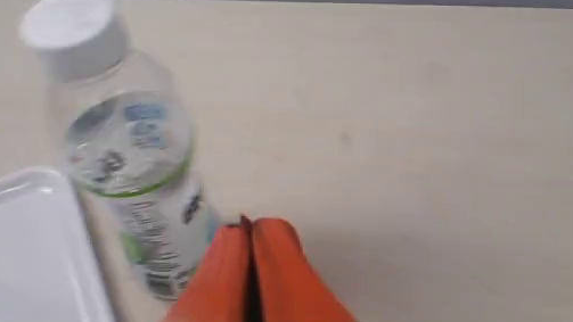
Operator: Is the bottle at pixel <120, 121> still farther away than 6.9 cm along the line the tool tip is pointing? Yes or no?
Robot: Yes.
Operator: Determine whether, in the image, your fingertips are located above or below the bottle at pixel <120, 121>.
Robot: Below.
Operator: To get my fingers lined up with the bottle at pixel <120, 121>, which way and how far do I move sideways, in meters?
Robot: 0.059 m left.
